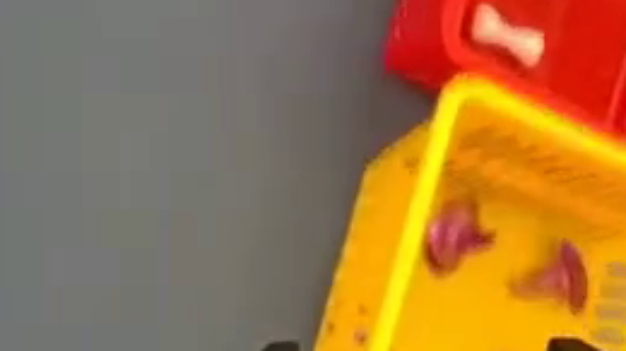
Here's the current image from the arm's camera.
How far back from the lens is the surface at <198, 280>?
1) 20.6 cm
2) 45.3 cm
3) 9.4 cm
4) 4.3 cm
1) 20.6 cm
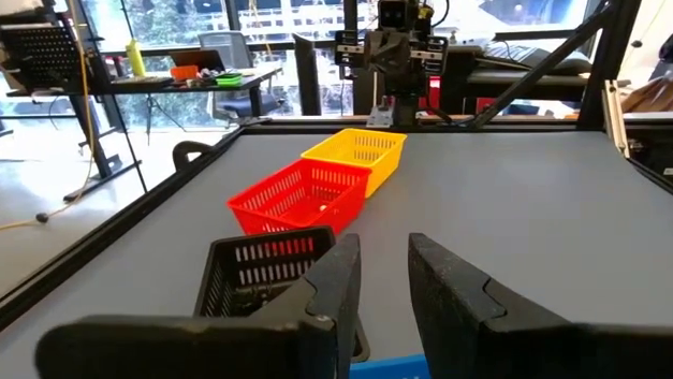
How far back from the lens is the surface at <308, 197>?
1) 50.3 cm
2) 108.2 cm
1) 50.3 cm
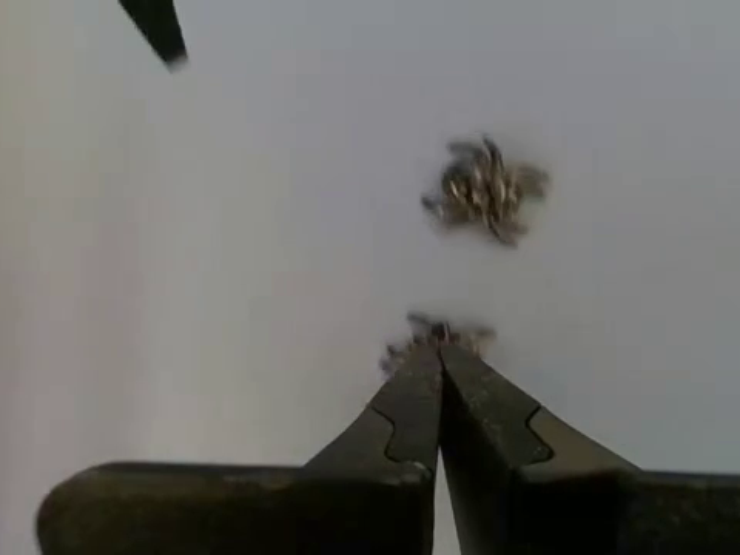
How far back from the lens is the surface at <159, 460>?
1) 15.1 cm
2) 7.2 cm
1) 15.1 cm
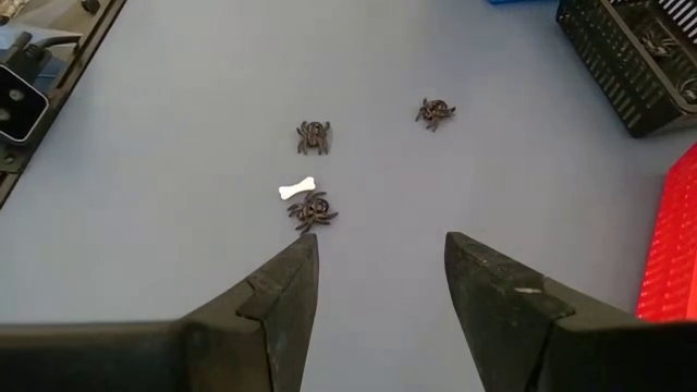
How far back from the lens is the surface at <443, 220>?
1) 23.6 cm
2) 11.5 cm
1) 23.6 cm
